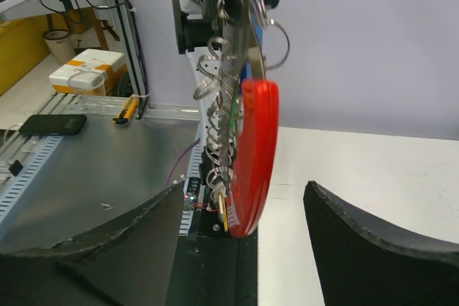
Input: How much does the black phone measure along its longest side? Measure in inches. Just the number.
Output: 6.3
Input: camera to the black phone distance pls
Measure in inches. Just the number.
Output: 28.1
Input: What depth would a depth sensor at the camera report for the metal sheet at pixel column 113, row 166? Measure in inches. Just the number.
Output: 25.4
